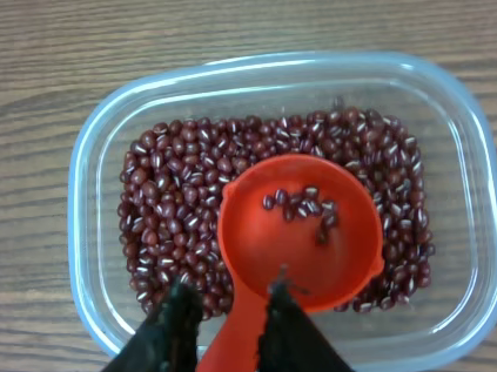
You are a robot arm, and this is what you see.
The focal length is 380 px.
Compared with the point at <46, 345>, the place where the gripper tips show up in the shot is higher.
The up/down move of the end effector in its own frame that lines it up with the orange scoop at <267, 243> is 2.5 centimeters down.
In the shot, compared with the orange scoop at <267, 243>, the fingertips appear lower.
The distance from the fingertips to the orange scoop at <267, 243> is 6.6 centimeters.
